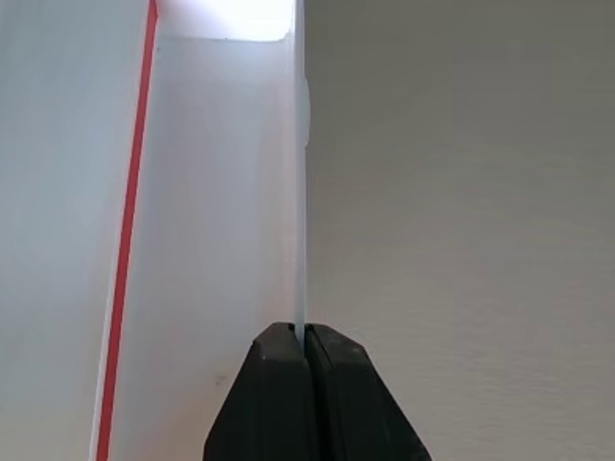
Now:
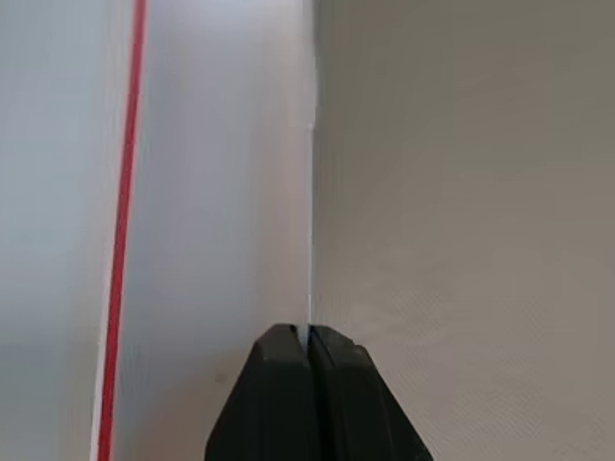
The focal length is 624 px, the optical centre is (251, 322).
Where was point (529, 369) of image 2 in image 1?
hidden
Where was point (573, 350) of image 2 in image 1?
hidden
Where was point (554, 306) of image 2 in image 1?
hidden
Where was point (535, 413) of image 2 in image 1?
hidden
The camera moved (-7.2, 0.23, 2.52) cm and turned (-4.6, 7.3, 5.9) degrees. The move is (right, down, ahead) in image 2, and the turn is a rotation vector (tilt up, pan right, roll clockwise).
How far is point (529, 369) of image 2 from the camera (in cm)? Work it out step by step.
Same point in image 1: hidden, so can't triangulate
Estimated depth ≈ 11.9 cm
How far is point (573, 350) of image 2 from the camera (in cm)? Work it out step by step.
Same point in image 1: hidden, so can't triangulate
Estimated depth ≈ 12.1 cm
